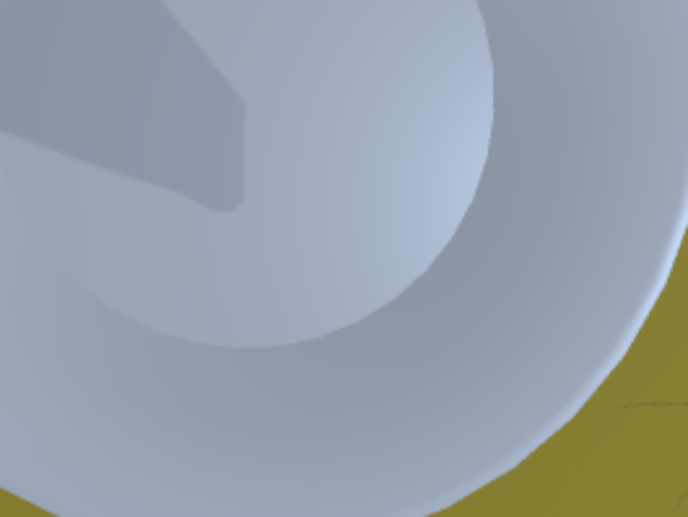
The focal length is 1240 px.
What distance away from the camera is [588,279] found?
0.222m

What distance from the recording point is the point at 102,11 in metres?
0.231

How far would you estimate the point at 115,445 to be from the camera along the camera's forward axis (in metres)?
0.233

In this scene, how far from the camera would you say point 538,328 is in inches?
8.87

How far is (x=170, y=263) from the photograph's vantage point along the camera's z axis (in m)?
0.237

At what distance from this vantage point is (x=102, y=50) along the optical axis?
0.763 ft
